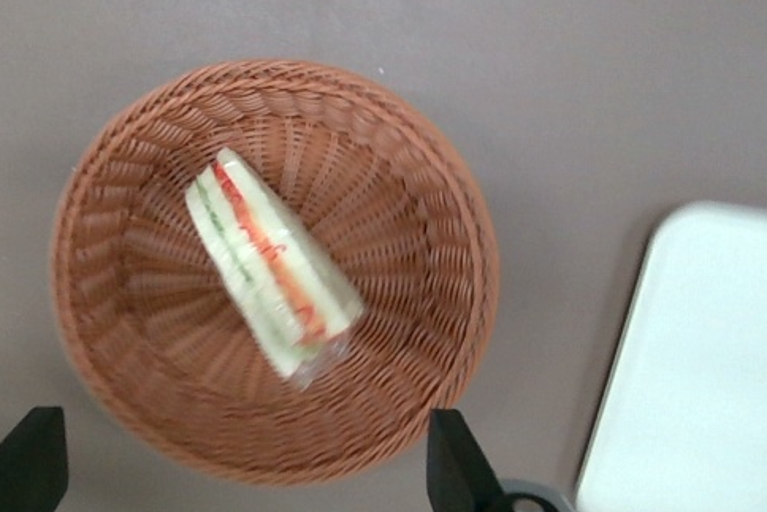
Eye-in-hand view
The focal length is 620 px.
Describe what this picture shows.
A wrapped sandwich lies in a round, reddish-brown woven basket on a grey surface, with part of a pale, rounded-corner object on the right and two dark gripper fingers at the bottom.
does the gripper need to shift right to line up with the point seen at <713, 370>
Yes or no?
Yes
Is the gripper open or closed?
It is open.
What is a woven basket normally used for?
It is used for holding or serving things such as bread, fruit or other food.
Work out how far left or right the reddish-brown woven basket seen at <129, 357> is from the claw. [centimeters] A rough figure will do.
11 left
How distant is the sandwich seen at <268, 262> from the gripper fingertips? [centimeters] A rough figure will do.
19
